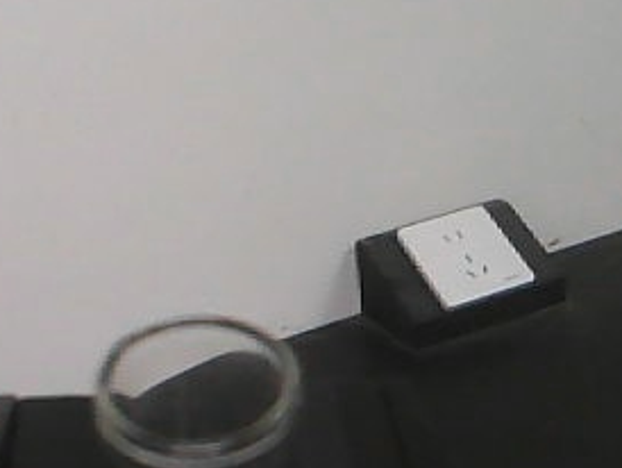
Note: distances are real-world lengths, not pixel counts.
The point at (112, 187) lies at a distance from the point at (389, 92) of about 24.5 centimeters.
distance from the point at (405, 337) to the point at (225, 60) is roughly 26.3 centimeters
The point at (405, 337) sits 91.3 centimeters from the camera.
